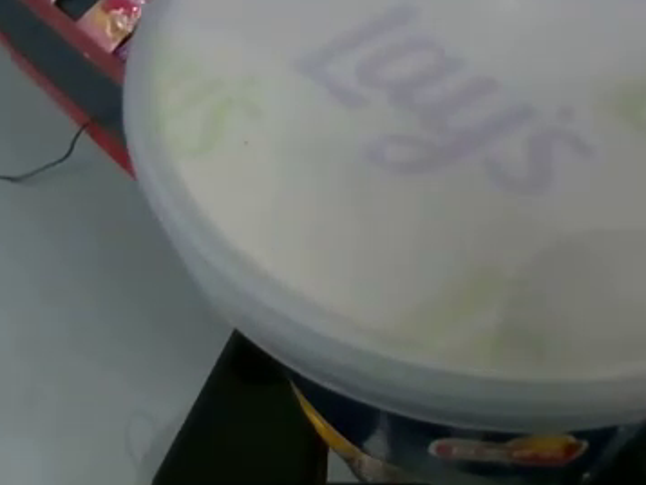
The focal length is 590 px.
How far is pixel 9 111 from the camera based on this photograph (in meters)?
1.587

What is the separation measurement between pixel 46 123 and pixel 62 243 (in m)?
0.337

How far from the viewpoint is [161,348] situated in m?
1.282

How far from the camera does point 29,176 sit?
4.959 feet

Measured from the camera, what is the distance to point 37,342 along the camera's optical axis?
4.393 ft

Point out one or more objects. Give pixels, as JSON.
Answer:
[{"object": "white lid", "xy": [514, 138]}]

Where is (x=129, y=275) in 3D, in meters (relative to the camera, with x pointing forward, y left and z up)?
(1.360, 0.420, -0.074)

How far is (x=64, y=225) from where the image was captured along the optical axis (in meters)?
1.445

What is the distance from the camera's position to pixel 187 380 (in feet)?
4.081

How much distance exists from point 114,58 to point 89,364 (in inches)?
25.52

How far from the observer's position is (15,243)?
1.448m

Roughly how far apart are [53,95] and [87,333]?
63.3cm

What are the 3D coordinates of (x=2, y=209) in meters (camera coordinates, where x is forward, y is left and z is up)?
(1.490, 0.752, 0.080)

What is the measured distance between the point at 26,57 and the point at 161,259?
2.307ft

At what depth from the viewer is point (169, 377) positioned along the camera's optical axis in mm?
1254
